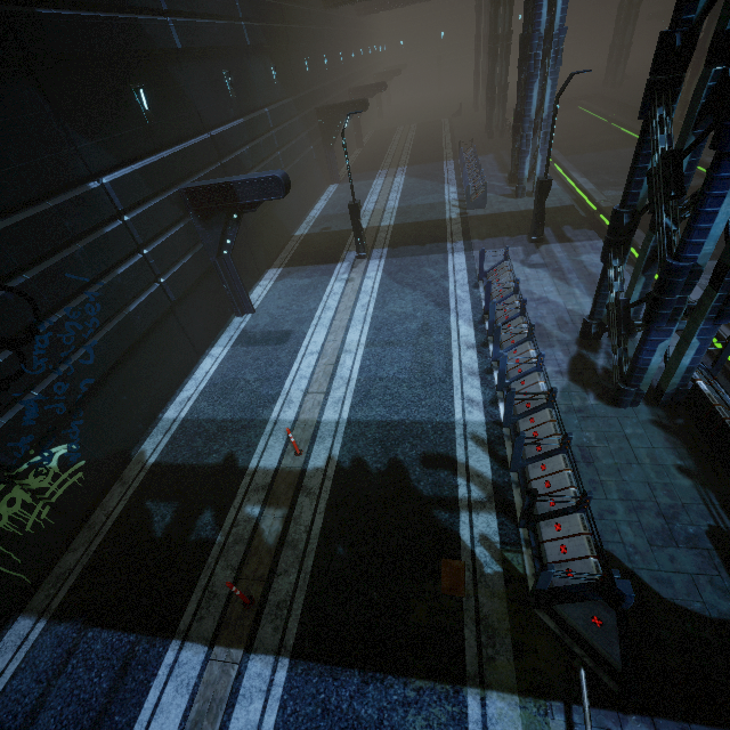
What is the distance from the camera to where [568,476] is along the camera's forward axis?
6801mm

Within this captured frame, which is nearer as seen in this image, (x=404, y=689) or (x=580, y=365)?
(x=404, y=689)

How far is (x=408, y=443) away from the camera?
884 cm

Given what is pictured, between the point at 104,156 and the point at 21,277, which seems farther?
the point at 104,156

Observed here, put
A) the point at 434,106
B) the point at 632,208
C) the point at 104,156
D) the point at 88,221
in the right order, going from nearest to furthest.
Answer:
the point at 632,208 < the point at 88,221 < the point at 104,156 < the point at 434,106

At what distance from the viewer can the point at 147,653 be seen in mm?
6395

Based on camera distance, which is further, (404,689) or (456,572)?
(456,572)

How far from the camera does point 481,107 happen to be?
4334 cm

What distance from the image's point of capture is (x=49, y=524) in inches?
314

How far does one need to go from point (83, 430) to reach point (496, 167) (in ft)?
87.8

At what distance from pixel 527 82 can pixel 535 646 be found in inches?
817

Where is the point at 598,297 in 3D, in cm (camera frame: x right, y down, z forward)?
(614, -179, 961)

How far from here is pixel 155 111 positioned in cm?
1123

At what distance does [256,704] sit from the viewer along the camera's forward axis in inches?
222

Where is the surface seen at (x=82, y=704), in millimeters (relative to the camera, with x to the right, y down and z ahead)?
(-4635, 5571, 5992)

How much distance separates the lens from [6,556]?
718 cm

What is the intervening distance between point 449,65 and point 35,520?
3108 inches

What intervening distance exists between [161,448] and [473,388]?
28.5 ft

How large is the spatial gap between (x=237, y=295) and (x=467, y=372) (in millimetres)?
9380

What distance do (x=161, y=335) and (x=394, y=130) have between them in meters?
40.8

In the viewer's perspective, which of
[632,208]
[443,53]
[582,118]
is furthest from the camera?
[443,53]

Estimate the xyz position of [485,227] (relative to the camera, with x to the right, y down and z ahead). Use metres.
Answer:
(5.78, -6.60, 17.53)

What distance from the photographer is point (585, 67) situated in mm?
55156
